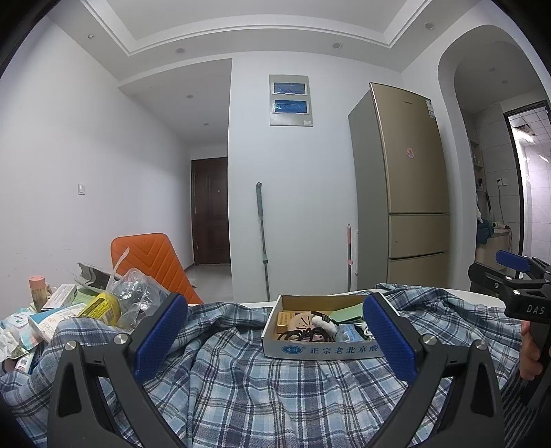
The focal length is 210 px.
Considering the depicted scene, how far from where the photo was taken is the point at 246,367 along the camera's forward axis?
0.273 meters

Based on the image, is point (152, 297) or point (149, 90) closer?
point (152, 297)

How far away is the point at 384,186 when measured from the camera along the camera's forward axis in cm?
107.7

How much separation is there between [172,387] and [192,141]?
4.355 meters

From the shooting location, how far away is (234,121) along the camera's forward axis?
144.9 cm

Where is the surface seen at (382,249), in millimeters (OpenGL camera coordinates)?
(636, -103, -1144)

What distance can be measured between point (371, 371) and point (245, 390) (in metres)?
0.182

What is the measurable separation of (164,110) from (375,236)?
2.919m

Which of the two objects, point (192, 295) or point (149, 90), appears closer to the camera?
point (192, 295)

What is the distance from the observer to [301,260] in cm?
153.3

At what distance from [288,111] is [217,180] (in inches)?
114.55

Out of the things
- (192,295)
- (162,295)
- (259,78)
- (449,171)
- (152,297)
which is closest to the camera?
(152,297)

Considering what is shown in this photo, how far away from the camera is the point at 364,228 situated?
4.621 ft

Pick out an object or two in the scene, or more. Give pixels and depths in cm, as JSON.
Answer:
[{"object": "plastic bag", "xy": [134, 296], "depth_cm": 24.9}, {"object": "yellow jar", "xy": [103, 306], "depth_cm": 21.9}, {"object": "blue plaid cloth", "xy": [248, 389], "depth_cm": 21.4}, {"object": "shallow cardboard box", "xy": [323, 349], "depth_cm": 28.0}]

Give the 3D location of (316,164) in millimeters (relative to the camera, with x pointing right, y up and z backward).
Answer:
(305, 499, -1494)

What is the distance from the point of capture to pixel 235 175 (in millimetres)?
1479

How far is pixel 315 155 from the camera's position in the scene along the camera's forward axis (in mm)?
1489

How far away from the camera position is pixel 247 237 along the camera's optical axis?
150.7cm
